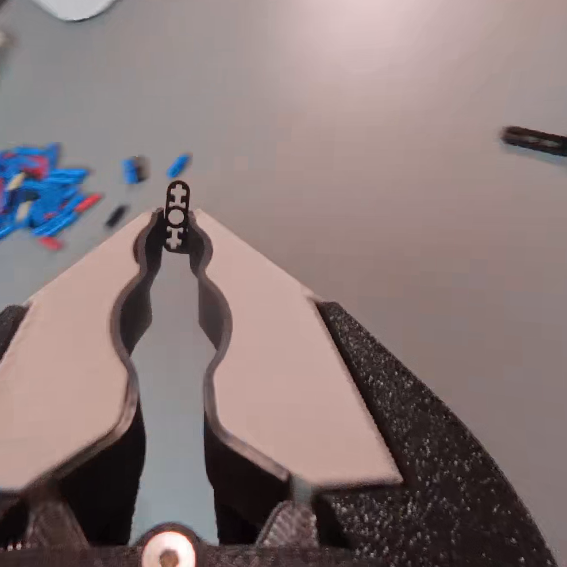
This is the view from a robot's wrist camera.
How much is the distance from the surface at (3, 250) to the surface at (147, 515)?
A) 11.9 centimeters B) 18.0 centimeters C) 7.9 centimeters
B)
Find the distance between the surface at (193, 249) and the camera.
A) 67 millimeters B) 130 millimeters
B)
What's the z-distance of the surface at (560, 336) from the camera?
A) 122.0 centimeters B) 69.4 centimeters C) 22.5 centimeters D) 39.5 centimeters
C)
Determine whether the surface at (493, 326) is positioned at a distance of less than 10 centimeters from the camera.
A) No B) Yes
A)
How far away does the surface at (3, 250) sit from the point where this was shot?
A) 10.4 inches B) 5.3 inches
A)
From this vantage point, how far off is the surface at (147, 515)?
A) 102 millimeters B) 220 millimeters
B)
